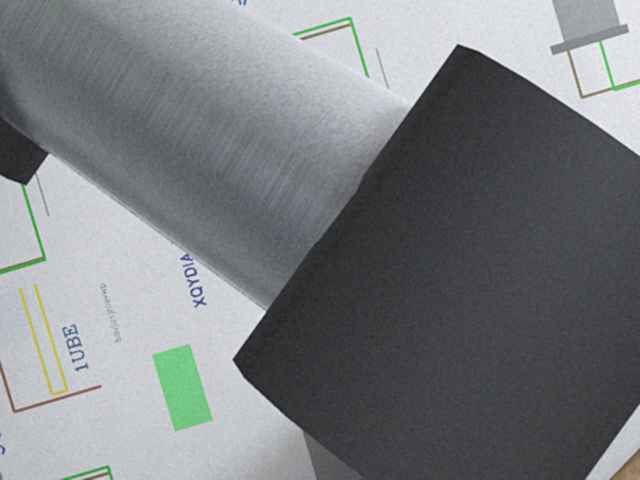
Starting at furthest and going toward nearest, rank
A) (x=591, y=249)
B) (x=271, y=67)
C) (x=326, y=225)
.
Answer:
(x=271, y=67) → (x=326, y=225) → (x=591, y=249)

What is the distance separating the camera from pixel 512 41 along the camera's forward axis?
38.90 inches

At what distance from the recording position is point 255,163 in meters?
0.614

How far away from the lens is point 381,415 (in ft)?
1.781

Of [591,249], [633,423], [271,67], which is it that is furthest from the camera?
[633,423]

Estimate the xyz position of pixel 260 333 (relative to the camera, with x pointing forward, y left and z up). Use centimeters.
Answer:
(58.2, 1.6, -2.6)

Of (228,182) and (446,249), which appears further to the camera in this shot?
(228,182)

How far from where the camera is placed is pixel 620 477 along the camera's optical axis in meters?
0.977

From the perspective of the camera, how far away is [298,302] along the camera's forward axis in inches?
22.37

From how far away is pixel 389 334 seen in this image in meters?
0.547

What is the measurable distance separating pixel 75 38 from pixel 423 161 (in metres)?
0.170

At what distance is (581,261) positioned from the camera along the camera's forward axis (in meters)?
0.541

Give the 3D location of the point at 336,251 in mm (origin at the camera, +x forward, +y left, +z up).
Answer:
(567, -4, -3)

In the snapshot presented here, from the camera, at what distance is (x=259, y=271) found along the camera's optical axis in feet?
2.011

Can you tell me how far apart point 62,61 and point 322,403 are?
0.189 metres

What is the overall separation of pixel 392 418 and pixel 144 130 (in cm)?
15.2

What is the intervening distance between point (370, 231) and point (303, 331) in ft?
0.105

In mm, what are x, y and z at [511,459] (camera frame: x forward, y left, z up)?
(549, -50, -57)

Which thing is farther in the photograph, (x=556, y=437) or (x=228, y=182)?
(x=228, y=182)

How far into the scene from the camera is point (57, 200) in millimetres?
991

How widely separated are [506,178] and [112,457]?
19.24 inches

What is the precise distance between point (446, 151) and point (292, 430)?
45.6 centimetres

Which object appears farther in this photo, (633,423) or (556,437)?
(633,423)
